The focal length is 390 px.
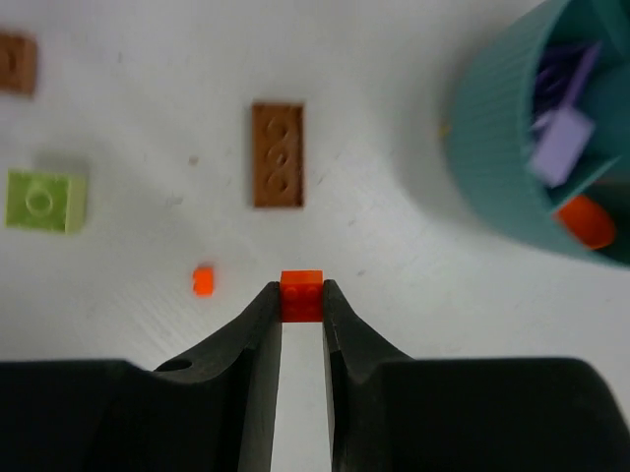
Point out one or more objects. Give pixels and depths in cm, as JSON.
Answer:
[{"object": "dish", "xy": [503, 147], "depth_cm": 18.4}, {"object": "small orange-red lego", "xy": [301, 293], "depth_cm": 14.2}]

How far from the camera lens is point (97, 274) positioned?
23.4cm

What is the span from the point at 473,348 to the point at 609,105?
18.2 cm

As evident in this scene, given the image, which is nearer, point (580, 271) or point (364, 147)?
point (364, 147)

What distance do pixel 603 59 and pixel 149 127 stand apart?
0.24 metres

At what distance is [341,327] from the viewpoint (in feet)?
0.31

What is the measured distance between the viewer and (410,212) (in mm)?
264

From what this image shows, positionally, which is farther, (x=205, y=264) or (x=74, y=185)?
(x=205, y=264)

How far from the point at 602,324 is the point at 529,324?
2.63 inches

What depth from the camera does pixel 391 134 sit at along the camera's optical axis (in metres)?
0.26

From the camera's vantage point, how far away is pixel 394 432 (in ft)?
0.10

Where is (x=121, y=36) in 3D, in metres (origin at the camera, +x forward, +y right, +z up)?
(0.220, -0.112, 0.116)

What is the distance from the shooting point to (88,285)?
0.769 ft

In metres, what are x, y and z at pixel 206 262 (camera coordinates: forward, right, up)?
(0.245, -0.070, -0.015)

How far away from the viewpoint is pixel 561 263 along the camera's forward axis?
0.29 meters

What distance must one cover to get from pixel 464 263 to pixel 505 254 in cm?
3.3

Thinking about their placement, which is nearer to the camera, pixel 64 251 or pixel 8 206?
pixel 8 206

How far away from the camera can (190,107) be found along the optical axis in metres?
0.23
